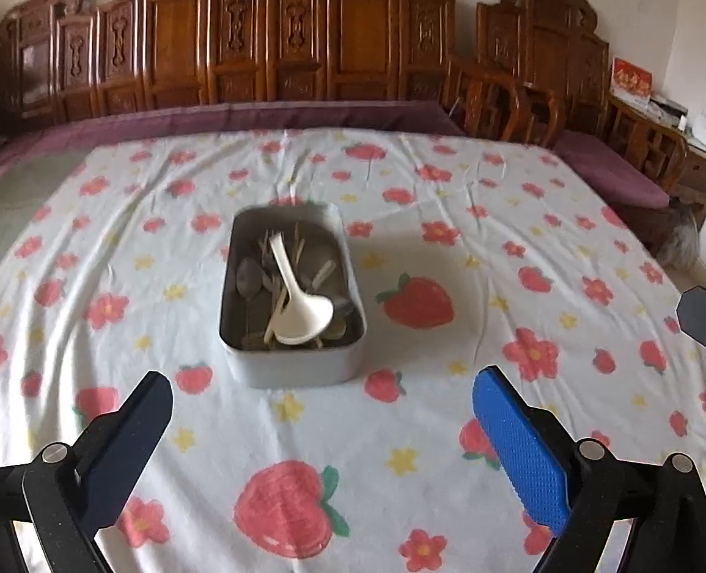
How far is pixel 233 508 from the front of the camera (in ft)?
0.768

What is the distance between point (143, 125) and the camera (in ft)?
3.439

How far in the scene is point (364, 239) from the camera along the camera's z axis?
1.565 feet

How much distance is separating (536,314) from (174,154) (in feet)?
2.195

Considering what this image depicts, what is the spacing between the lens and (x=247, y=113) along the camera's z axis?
110.9 cm

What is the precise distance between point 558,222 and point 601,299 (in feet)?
0.582

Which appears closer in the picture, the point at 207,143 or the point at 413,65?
the point at 207,143

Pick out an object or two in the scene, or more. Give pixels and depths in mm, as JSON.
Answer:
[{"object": "grey tray", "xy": [291, 371], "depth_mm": 297}, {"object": "strawberry tablecloth", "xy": [447, 463], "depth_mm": 276}, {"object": "white ladle-like spoon", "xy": [297, 298], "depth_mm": 346}]

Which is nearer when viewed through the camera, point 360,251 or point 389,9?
point 360,251

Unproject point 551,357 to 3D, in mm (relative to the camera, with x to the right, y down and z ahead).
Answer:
(213, 78, 358)

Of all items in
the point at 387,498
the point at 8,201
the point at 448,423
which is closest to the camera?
the point at 387,498

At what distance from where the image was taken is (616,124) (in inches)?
49.01

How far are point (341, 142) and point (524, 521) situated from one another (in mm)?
680

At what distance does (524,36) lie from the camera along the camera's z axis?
45.37 inches

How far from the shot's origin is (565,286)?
0.441 meters

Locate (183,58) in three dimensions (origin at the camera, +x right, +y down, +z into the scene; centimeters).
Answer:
(-61.4, -84.3, 110.0)

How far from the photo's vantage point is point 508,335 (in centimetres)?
37.9
